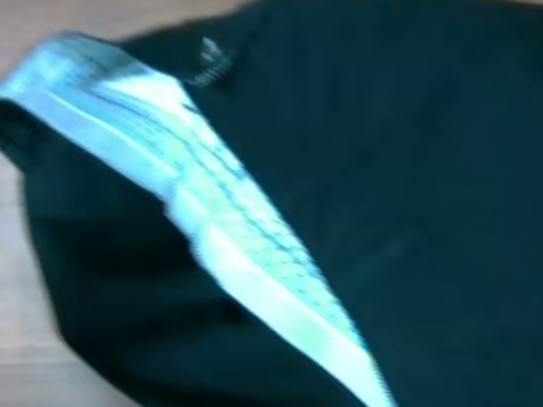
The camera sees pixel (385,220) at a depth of 30.3 centimeters.
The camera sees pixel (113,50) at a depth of 40.1 centimeters.
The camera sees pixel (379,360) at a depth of 29.4 centimeters.
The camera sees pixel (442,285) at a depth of 28.7 centimeters.
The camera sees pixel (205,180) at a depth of 35.0 centimeters.
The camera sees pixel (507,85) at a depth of 28.4 centimeters.
